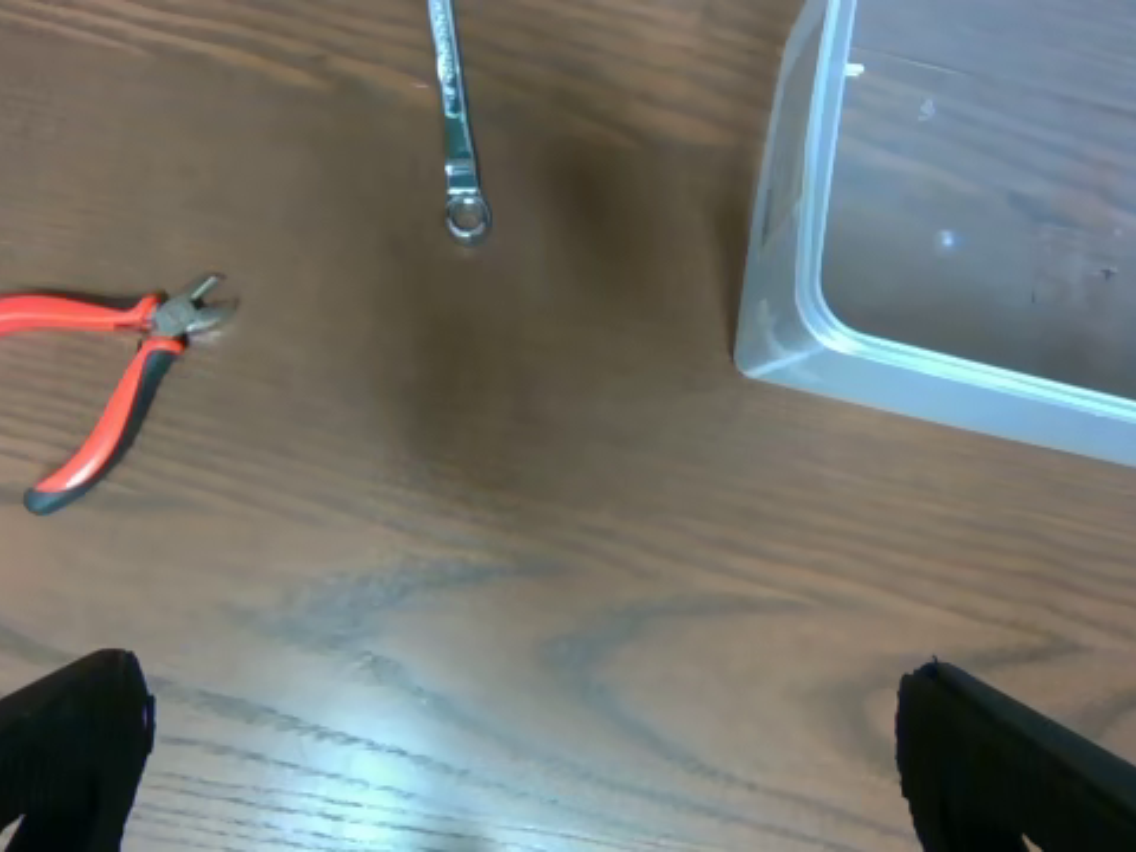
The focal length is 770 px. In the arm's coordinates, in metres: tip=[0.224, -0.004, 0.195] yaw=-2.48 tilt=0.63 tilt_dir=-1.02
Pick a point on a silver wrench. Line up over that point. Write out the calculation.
Silver wrench: pixel (465, 192)
Spot straight below the gripper: (478, 602)
Offset right in the picture ≈ -0.010 m
Offset up in the picture ≈ 0.165 m
Picture right, in the arm's axes = (cos(yaw), sin(yaw)) = (cos(-2.48), sin(-2.48)) = (-0.789, -0.614)
Picture up, in the arm's axes = (-sin(yaw), cos(yaw)) = (0.614, -0.789)
Move = offset right × picture right + offset up × picture up = -0.010 × (-0.789, -0.614) + 0.165 × (0.614, -0.789) = (0.109, -0.124) m
Goal = tip + move = (0.224, -0.004) + (0.109, -0.124) = (0.333, -0.128) m
Length of the move = √(0.109² + (-0.124)²) = 0.165 m
Already lined up (within 0.02 m)? 0.165 ≥ 0.02, so no
